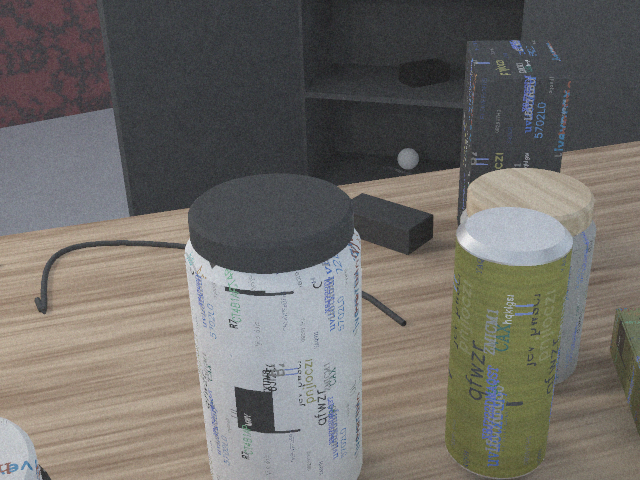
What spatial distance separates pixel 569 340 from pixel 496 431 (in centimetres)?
9.4

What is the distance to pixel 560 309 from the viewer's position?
1.268ft

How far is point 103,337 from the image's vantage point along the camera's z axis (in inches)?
21.76

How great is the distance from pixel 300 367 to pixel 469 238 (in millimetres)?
96

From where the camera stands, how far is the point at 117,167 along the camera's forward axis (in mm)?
2557

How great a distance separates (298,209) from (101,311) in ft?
0.878

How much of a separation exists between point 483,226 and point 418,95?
1.033 m

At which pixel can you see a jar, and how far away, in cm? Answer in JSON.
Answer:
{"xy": [278, 327], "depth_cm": 35.2}

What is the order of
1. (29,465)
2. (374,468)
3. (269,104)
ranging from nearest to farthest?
(29,465)
(374,468)
(269,104)

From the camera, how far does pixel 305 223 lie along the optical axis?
13.85 inches

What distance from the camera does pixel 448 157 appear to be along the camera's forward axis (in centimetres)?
159.2

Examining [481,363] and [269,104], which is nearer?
[481,363]

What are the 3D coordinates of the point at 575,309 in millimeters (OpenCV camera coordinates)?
(143, 39, 467)

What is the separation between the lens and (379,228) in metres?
0.646

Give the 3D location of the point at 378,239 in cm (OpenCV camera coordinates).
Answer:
(4.6, 0.0, 65.1)

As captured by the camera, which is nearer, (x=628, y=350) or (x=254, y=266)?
(x=254, y=266)

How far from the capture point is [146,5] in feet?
3.782

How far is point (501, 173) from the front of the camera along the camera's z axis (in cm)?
48.6
